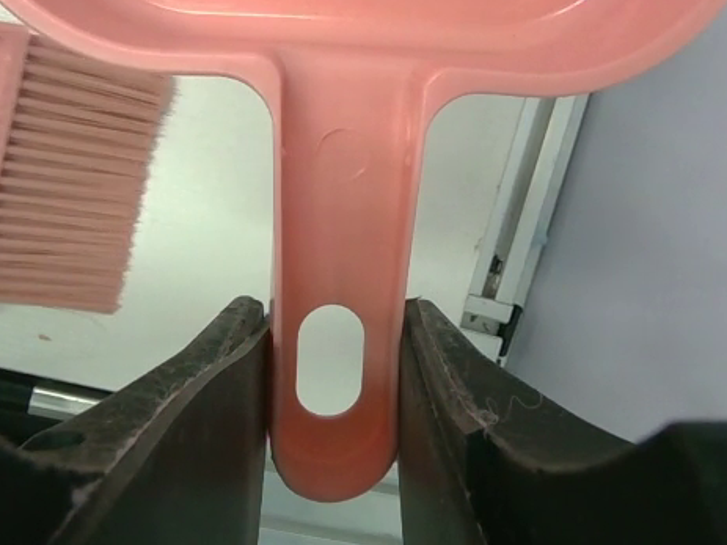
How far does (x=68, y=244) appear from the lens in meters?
0.298

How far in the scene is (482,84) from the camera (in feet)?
0.370

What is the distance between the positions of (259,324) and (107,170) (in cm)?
20.0

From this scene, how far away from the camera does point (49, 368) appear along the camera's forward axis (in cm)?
31.5

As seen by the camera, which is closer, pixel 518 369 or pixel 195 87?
pixel 195 87

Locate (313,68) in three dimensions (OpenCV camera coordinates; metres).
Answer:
(-0.008, -0.034, 0.110)

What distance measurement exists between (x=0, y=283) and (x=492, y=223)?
230mm

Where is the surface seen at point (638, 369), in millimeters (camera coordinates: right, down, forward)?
(117, 41, 297)

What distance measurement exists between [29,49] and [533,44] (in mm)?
208

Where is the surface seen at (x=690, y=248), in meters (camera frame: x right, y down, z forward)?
(0.131, -0.010, 0.277)

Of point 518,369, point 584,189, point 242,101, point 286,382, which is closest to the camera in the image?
point 286,382

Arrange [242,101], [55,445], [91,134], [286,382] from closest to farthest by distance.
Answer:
[55,445] < [286,382] < [91,134] < [242,101]

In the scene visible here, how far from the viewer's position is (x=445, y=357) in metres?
0.106

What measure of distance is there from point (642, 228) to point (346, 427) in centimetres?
22.9

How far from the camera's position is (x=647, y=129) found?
0.317 m

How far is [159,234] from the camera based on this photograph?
0.314 m

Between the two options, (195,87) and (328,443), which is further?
(195,87)

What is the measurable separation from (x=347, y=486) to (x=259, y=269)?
0.206 metres

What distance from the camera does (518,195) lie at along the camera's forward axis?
0.349 m

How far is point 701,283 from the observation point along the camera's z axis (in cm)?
26.8

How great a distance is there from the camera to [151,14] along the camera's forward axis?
4.79 inches

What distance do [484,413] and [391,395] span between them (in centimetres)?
4.1
